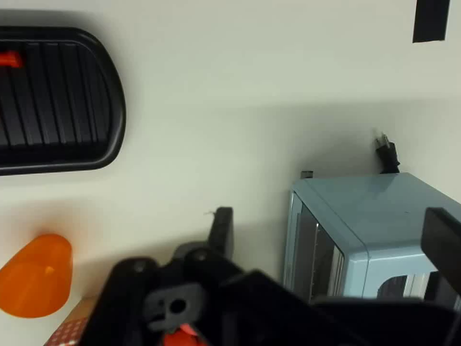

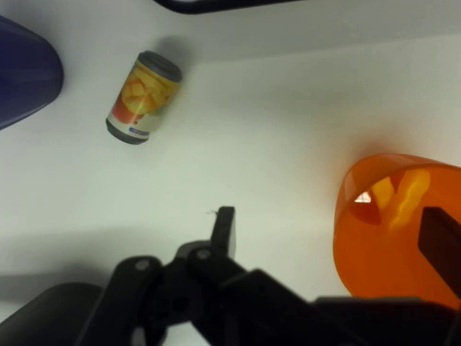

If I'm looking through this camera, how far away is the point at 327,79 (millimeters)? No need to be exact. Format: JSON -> {"result_mm": 211}
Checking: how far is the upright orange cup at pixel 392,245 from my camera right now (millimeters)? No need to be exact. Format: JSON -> {"result_mm": 215}
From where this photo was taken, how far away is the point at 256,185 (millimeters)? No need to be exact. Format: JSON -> {"result_mm": 239}
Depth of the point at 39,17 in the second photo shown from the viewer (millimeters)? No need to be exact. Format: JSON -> {"result_mm": 232}
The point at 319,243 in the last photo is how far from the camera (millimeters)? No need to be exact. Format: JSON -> {"result_mm": 243}
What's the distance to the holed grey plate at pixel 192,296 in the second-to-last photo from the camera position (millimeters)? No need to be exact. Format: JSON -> {"result_mm": 116}
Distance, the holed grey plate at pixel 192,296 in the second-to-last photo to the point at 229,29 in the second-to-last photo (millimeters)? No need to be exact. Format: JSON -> {"result_mm": 361}
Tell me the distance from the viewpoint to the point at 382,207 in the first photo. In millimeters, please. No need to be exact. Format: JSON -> {"result_mm": 388}
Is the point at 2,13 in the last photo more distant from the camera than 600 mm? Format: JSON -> {"result": false}
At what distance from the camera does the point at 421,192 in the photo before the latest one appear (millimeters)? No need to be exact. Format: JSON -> {"result_mm": 433}
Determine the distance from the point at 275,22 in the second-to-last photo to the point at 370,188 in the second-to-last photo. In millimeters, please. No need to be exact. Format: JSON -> {"result_mm": 237}
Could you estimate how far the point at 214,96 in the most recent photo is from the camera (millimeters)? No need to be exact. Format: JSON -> {"result_mm": 226}
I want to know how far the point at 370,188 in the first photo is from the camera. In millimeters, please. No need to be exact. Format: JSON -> {"result_mm": 441}
